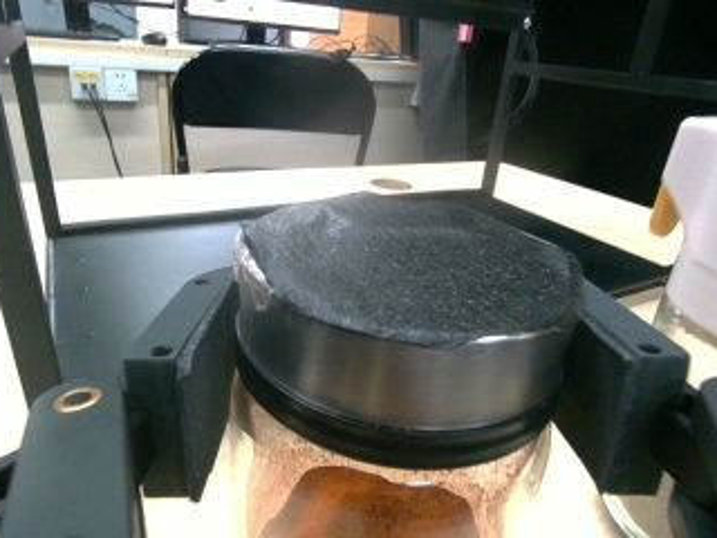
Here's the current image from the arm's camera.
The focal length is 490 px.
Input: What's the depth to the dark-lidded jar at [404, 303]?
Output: 70 mm.
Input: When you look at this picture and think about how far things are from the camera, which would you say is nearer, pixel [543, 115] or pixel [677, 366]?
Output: Pixel [677, 366].
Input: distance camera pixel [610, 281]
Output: 371 mm.
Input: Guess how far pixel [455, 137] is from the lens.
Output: 1597 mm.
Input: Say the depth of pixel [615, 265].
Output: 402 mm.
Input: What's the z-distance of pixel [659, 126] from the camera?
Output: 1206 mm.
